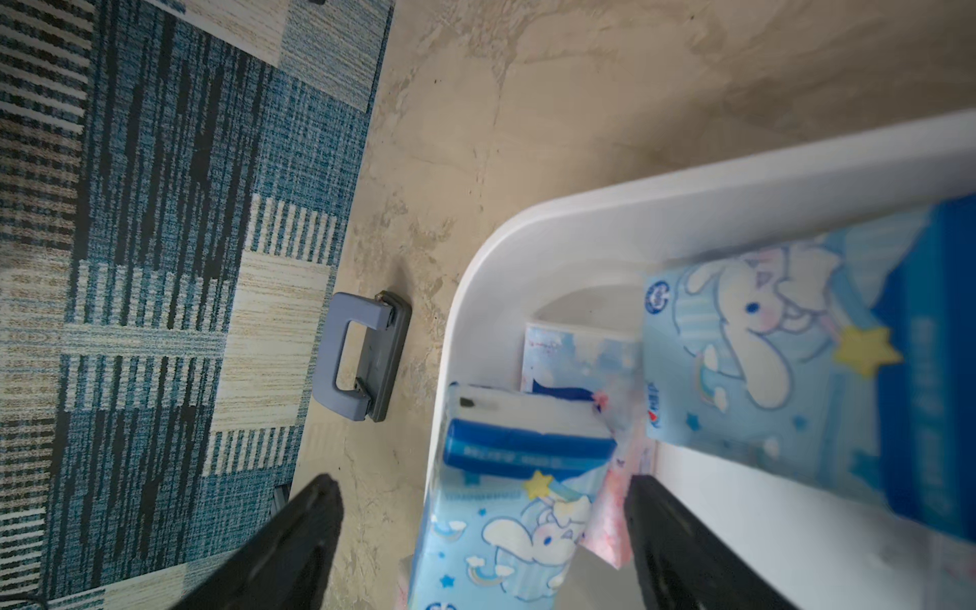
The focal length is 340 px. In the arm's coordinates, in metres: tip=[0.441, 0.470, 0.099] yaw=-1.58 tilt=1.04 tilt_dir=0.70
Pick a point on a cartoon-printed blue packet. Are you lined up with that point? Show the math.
Cartoon-printed blue packet: pixel (512, 507)
Where the gripper would land if lowered vertically: (500, 493)
Error right in the image ≈ -0.001 m
Error up in the image ≈ -0.005 m
Image right, in the arm's axes = (cos(yaw), sin(yaw)) = (cos(-1.58), sin(-1.58)) = (-0.009, -1.000)
Image up, in the arm's axes = (-sin(yaw), cos(yaw)) = (1.000, -0.009)
Move = error right × image right + error up × image up = -0.001 × (-0.009, -1.000) + (-0.005) × (1.000, -0.009) = (-0.005, 0.001) m
Goal = tip + move = (0.441, 0.470) + (-0.005, 0.001) = (0.436, 0.471) m
Distance to move = √((-0.005)² + 0.001²) = 0.005 m
Lined up (within 0.02 m)? 0.005 < 0.02, so yes
